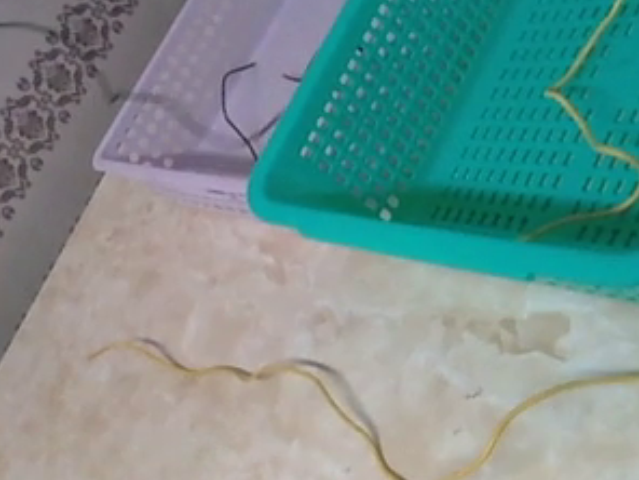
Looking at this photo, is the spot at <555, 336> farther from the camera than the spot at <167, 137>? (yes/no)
no
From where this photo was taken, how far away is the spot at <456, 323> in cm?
49.2 centimetres
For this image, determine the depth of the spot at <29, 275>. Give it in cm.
86.3 centimetres
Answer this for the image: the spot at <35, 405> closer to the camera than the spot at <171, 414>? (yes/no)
no
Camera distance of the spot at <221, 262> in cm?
65.3 centimetres
